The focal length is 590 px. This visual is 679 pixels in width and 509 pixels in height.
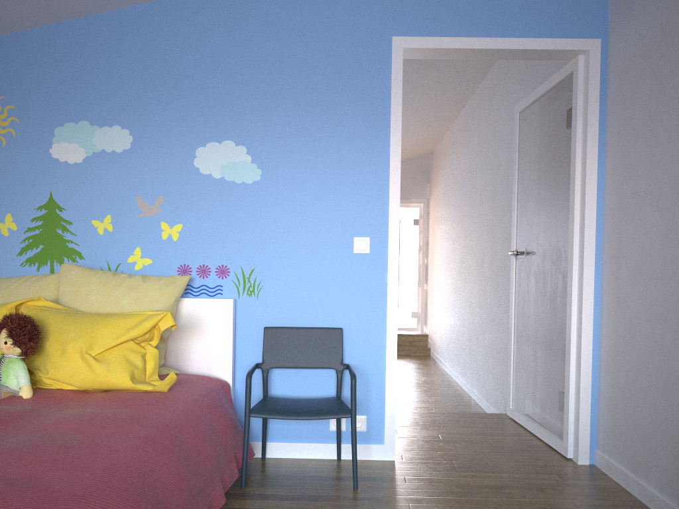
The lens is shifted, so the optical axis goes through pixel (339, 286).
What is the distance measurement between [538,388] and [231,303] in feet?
6.12

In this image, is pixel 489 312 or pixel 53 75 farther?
pixel 489 312

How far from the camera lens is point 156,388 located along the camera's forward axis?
90.7 inches

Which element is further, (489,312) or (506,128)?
(489,312)

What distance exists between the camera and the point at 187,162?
2.97 meters

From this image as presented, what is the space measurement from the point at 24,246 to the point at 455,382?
487cm

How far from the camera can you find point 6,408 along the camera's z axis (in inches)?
77.1

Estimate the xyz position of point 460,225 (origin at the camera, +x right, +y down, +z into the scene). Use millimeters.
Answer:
(1383, -706, 6710)

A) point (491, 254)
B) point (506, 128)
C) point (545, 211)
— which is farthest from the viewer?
point (491, 254)

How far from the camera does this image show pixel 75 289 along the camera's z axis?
2.65 meters

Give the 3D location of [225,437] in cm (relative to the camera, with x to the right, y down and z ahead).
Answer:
(-47, 63, 244)

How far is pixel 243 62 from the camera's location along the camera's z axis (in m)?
2.95

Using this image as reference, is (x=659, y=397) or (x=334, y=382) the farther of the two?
(x=334, y=382)

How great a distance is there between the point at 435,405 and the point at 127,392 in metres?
3.73

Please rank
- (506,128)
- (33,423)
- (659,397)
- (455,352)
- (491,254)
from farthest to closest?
(455,352) > (491,254) > (506,128) > (659,397) > (33,423)

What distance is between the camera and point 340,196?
9.70 ft

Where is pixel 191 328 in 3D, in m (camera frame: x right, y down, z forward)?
(-0.73, 0.21, 2.90)

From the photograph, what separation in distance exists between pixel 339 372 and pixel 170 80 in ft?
5.55

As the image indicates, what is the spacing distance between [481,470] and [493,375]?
2348 mm

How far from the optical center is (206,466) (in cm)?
212

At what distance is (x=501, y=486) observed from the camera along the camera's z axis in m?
2.64

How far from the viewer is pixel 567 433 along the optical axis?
3.04m

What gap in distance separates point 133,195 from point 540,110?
2372 mm
